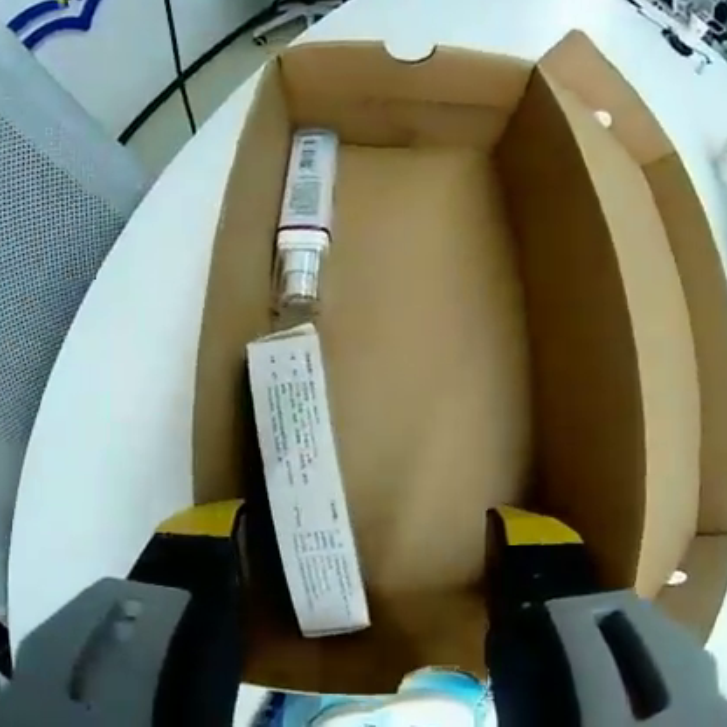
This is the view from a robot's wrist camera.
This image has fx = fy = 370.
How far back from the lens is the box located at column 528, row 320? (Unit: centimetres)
About 19.9 cm.
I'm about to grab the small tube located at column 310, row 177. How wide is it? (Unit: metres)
I'd put it at 0.027 m.
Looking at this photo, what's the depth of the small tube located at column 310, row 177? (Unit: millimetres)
It's roughly 194 mm from the lens.
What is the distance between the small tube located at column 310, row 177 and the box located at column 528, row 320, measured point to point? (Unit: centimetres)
Looks like 14.9 cm.
